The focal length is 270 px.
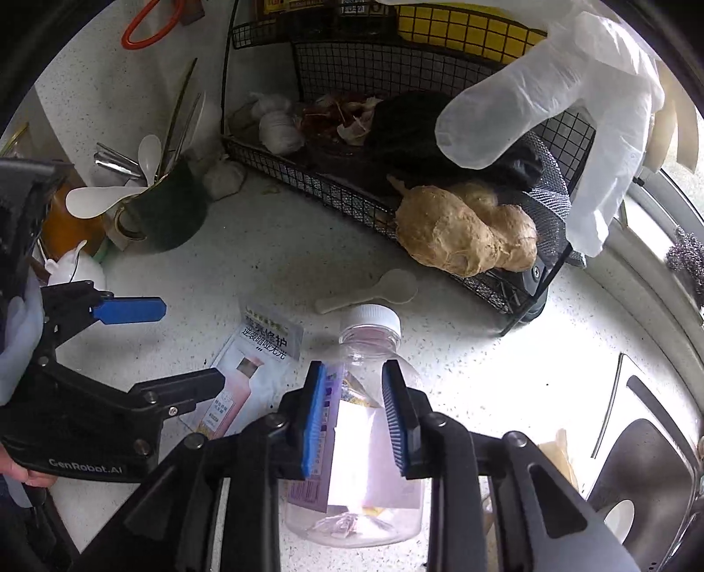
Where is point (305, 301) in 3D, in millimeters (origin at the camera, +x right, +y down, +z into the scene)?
(-42, 1, 239)

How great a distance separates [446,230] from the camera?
16.0 cm

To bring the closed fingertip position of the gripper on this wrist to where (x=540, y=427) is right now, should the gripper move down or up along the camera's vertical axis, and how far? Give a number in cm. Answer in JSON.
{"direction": "down", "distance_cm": 7.3}

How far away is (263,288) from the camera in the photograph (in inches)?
9.77

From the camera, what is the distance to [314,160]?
0.24 meters

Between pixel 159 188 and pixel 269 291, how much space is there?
0.575 feet

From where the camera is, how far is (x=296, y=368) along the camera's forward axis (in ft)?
0.69

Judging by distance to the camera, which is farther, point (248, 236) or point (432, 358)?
point (248, 236)

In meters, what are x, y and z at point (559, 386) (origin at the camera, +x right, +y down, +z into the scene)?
(0.192, 0.079, 0.183)

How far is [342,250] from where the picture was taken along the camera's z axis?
26.4cm

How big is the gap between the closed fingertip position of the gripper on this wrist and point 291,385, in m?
0.09

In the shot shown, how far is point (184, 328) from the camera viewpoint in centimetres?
23.2

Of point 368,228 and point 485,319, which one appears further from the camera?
point 368,228

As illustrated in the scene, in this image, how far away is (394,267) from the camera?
0.25m

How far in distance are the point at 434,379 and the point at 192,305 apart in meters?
0.24

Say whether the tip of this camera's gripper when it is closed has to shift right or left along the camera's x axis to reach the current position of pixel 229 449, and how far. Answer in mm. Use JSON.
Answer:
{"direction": "left", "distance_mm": 39}

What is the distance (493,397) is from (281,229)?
27.0 centimetres

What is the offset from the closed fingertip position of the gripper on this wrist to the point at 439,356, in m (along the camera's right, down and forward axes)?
(0.071, 0.009, 0.079)

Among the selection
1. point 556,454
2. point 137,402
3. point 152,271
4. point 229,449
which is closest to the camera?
point 229,449

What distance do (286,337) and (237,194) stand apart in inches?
8.98

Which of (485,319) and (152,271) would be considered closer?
(485,319)

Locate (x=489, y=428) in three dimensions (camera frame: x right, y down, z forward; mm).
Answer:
(110, 102, 175)

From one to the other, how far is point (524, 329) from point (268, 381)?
23.4 cm

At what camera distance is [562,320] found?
8.39 inches

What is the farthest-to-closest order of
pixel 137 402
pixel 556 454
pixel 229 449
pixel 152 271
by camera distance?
pixel 152 271 > pixel 556 454 > pixel 137 402 > pixel 229 449

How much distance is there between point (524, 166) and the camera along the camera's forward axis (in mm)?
174

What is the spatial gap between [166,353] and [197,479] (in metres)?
0.22
